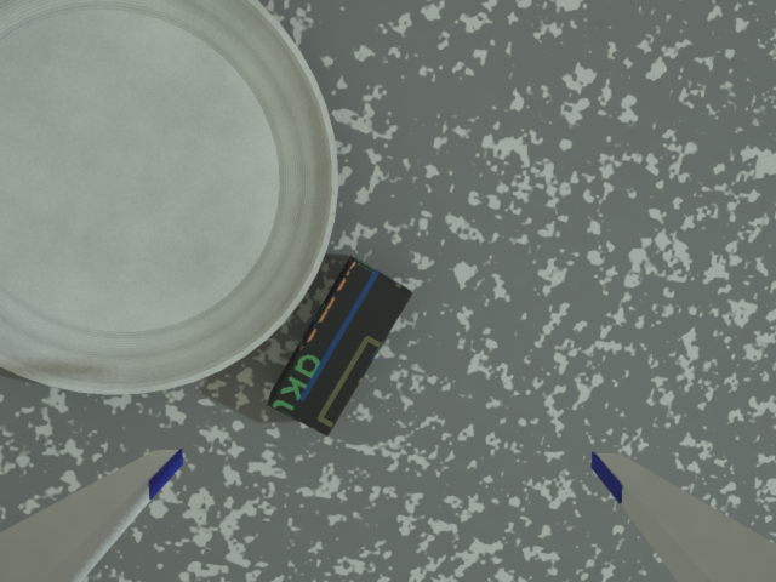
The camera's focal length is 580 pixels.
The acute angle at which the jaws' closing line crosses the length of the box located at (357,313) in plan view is 59 degrees.
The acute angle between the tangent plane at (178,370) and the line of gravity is 60 degrees.
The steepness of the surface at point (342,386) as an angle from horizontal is 0 degrees.
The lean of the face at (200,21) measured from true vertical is 70 degrees.
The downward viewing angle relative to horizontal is 80 degrees.
